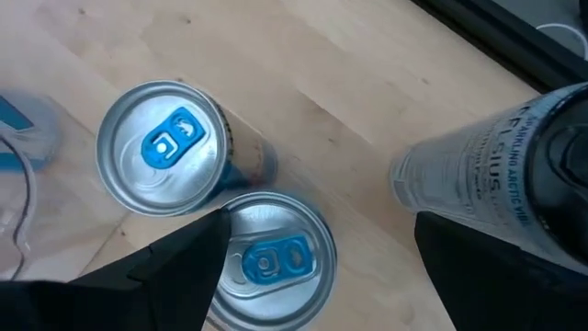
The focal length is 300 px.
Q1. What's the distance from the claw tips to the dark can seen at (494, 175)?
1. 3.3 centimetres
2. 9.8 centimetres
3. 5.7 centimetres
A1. 3. 5.7 centimetres

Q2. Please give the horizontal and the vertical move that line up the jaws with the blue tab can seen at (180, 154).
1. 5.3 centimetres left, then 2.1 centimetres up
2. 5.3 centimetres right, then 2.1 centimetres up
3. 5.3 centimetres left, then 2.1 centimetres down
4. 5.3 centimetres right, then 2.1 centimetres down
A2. 1. 5.3 centimetres left, then 2.1 centimetres up

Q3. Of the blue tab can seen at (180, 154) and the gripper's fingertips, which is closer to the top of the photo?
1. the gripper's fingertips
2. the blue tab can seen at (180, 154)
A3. 2. the blue tab can seen at (180, 154)

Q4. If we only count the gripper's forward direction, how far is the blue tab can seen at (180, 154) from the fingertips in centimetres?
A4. 0.9 centimetres

